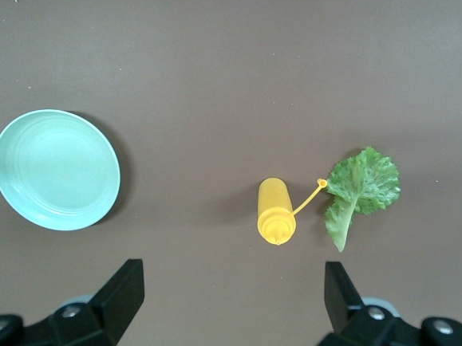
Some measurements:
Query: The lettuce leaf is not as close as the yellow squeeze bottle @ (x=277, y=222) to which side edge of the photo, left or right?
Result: Left
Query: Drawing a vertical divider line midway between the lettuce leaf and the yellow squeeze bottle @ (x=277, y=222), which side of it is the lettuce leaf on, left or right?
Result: Right
